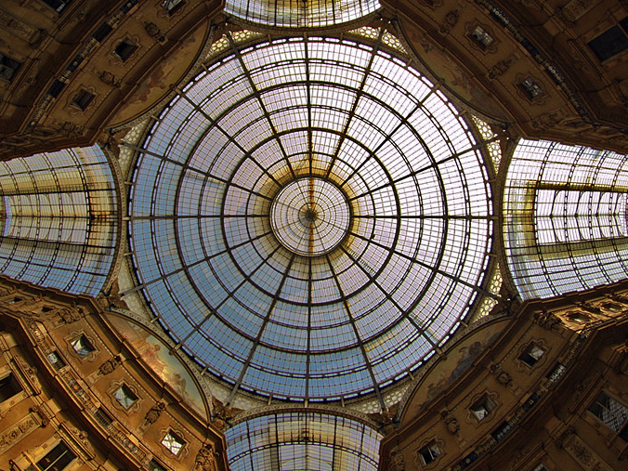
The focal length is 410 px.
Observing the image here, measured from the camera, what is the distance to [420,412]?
2837cm

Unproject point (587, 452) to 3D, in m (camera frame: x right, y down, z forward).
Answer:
(12.27, 9.75, 18.77)

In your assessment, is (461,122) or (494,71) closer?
(494,71)

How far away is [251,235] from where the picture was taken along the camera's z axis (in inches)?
1414

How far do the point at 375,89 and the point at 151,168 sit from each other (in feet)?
57.2

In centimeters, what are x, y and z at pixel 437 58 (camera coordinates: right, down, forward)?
(714, -1025, 2353)

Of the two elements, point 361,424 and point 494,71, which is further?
point 361,424

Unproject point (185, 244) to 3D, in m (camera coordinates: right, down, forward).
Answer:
(-10.57, 0.75, 33.39)

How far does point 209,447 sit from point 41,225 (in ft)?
71.8

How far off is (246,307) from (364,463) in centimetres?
1524

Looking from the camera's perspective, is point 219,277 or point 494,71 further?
point 219,277

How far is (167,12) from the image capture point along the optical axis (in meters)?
20.8

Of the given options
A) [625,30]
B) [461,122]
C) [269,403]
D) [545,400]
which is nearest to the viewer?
[625,30]

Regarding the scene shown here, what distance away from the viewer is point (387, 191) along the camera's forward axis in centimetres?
3425

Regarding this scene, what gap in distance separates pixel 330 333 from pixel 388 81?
21.0m

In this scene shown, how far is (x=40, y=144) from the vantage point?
22565 mm

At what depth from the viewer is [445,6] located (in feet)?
66.9

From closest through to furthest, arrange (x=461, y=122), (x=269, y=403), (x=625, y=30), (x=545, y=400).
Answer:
(x=625, y=30)
(x=545, y=400)
(x=461, y=122)
(x=269, y=403)

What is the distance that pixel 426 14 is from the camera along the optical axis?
21314mm

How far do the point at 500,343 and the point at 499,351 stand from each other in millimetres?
532

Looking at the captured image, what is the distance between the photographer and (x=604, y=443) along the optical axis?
18.5 metres

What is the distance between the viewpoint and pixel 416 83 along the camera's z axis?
90.4 ft

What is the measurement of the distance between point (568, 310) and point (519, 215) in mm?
7493
